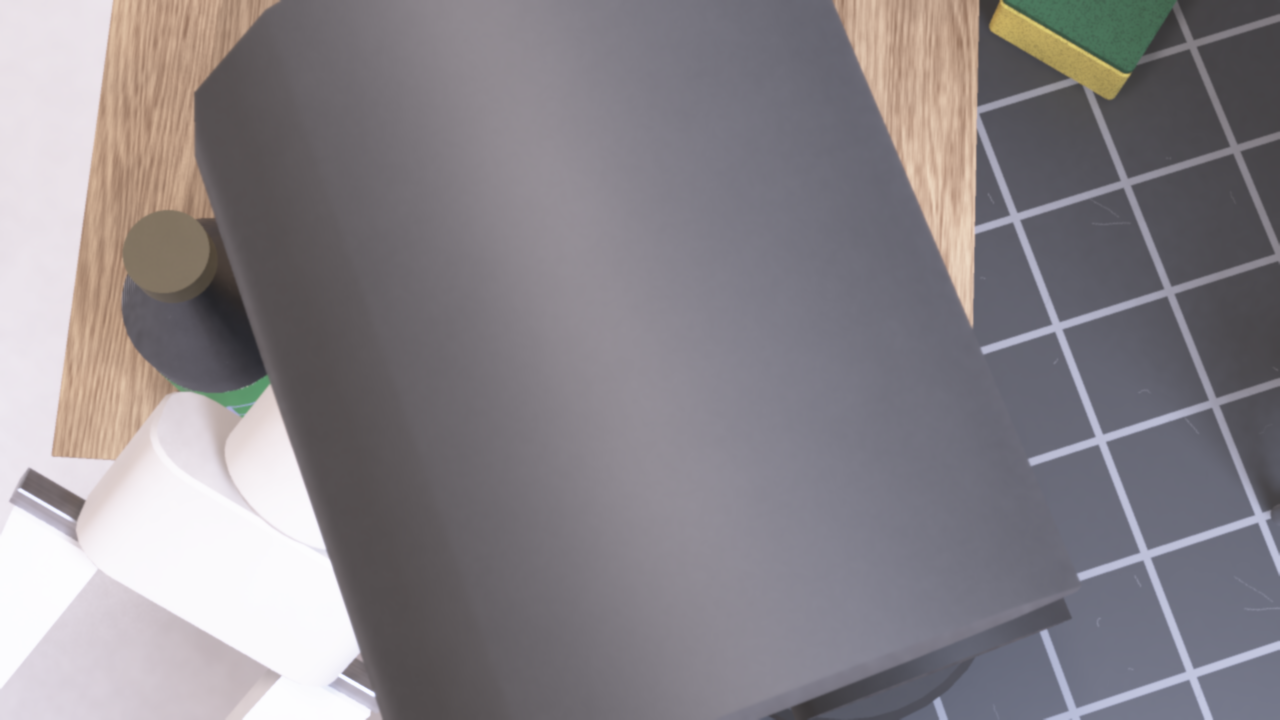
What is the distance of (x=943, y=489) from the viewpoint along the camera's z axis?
9.62 inches

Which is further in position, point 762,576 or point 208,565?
point 208,565

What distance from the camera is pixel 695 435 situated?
237 millimetres

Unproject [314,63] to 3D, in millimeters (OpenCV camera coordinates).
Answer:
(-45, -41, 257)

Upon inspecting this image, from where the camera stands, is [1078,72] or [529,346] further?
[1078,72]

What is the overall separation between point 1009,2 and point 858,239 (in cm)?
62.7

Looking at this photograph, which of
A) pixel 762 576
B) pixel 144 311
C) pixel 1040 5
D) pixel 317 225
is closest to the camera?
pixel 762 576

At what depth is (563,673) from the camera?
236 mm

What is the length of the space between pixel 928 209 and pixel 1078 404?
11.2 cm

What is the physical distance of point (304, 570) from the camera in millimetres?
525

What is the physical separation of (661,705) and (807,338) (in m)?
0.05

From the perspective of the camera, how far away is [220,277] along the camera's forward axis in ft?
2.18

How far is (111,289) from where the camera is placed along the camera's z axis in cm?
85.1

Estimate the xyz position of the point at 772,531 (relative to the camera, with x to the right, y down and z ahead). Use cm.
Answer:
(1.7, 2.2, 23.4)

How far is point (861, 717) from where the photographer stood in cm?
77.3

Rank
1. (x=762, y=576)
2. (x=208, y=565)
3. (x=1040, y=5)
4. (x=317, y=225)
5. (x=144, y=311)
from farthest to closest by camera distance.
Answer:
1. (x=1040, y=5)
2. (x=144, y=311)
3. (x=208, y=565)
4. (x=317, y=225)
5. (x=762, y=576)

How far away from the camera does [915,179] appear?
0.86m

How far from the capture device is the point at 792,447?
0.776 feet

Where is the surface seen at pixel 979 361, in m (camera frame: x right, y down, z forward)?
(0.049, 0.000, 0.267)

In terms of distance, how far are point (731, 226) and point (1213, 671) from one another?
63.6 cm

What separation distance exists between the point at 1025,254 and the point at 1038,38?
10.0cm

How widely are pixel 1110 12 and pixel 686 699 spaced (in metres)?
0.68

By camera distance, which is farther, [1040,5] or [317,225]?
[1040,5]
